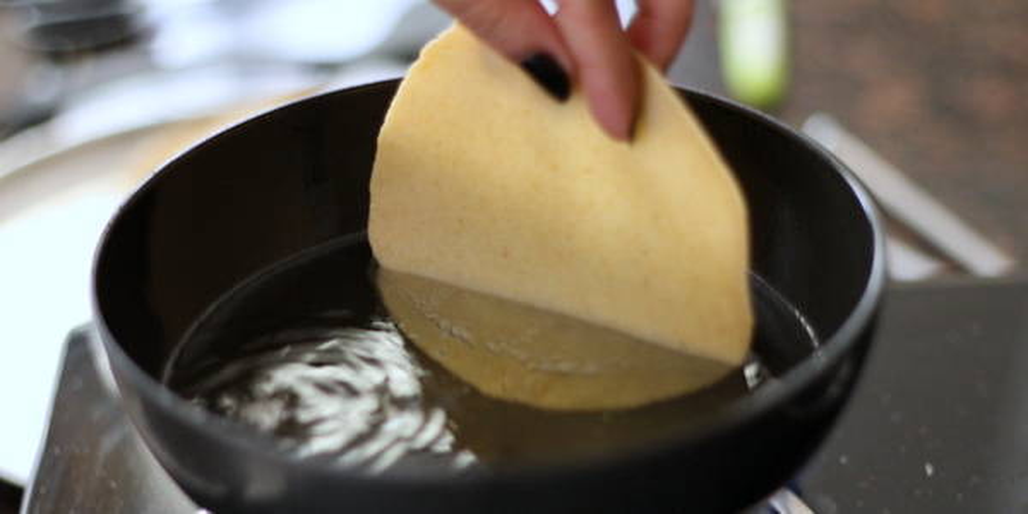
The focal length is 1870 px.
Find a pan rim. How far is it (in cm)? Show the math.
Pixel: (603, 463)
Endpoints: (117, 360), (871, 319)
Size in pixels = √((871 - 117)² + (360 - 319)²) = 755 px
Actual size ≈ 21.5 cm
Depth = focal length × actual size / size in pixels = 1870 × 21.5 / 755 = 53.3 cm
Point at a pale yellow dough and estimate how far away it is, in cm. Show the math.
Pixel: (561, 204)
Endpoints: (386, 125), (746, 283)
Size in pixels = √((746 - 386)² + (283 - 125)²) = 393 px
Actual size ≈ 13.6 cm
Depth = focal length × actual size / size in pixels = 1870 × 13.6 / 393 = 64.7 cm
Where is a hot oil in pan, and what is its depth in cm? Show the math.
Pixel: (396, 391)
Endpoints: (170, 360), (812, 350)
Size in pixels = √((812 - 170)² + (360 - 350)²) = 642 px
Actual size ≈ 21.6 cm
Depth = focal length × actual size / size in pixels = 1870 × 21.6 / 642 = 62.9 cm
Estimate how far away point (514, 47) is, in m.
0.617
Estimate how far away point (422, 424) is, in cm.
60.3
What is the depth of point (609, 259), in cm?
64.8
